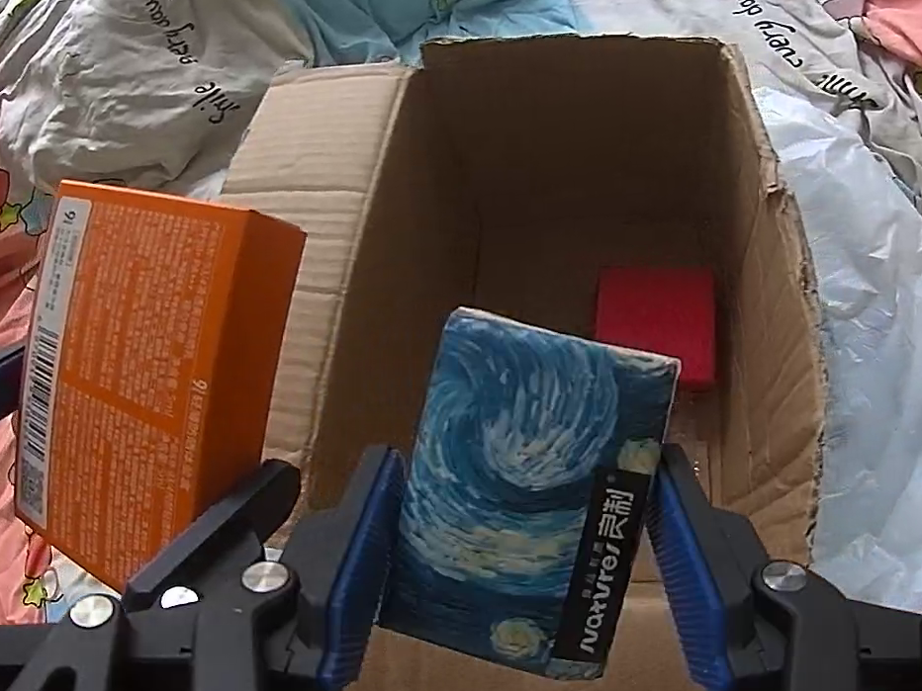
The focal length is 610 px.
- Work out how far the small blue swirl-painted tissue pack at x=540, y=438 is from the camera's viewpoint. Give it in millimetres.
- Depth: 106 millimetres.
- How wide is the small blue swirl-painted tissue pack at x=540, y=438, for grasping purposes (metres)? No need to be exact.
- Approximately 0.04 metres.
